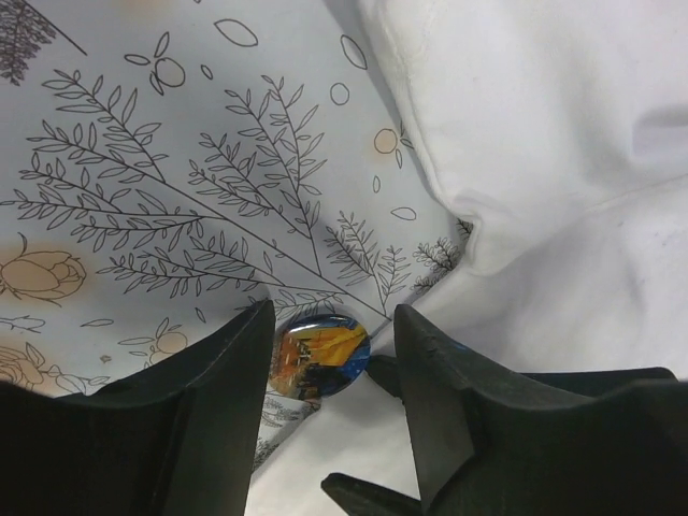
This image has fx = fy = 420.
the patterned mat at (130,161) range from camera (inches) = 4
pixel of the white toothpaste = White toothpaste not found
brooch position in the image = (319,356)
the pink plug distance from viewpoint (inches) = No pink plug in this image
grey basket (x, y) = Not in the image
